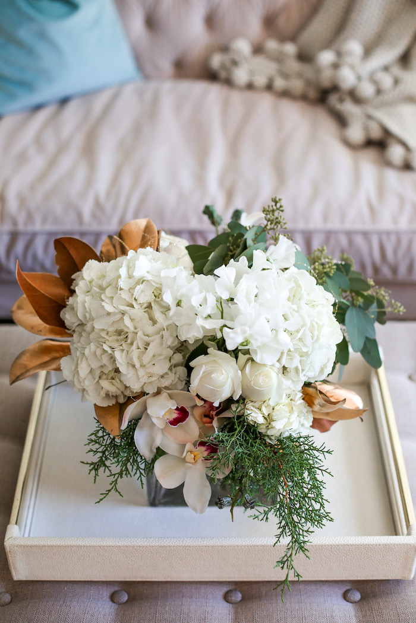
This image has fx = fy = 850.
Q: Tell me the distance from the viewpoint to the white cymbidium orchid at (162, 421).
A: 34.5 inches
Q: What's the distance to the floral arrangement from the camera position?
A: 32.7 inches
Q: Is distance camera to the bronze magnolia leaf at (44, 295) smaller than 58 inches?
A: yes
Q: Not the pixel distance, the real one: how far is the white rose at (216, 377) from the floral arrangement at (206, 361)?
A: 0.8 inches
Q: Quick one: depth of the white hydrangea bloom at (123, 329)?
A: 33.5 inches
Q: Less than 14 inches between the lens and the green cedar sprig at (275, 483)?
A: no
